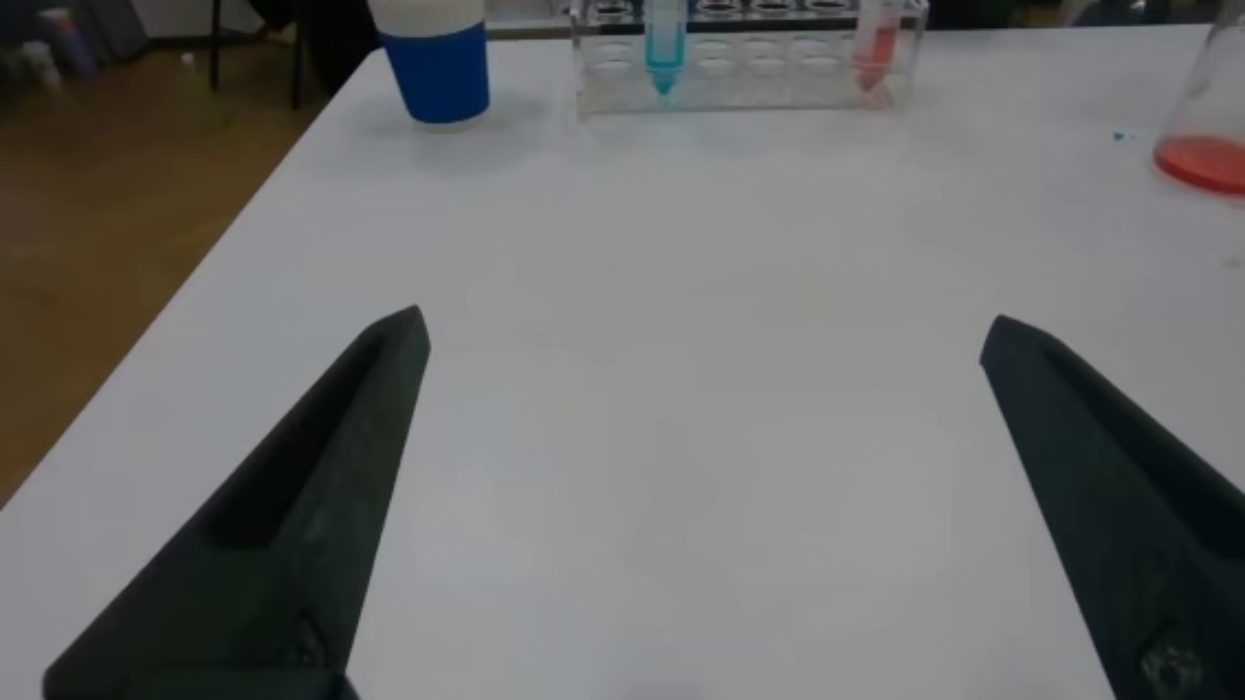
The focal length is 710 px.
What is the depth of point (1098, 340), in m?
0.33
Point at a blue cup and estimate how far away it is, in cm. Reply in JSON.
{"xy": [423, 1], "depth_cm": 42.9}
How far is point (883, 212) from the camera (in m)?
0.41
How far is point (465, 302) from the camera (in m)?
0.36
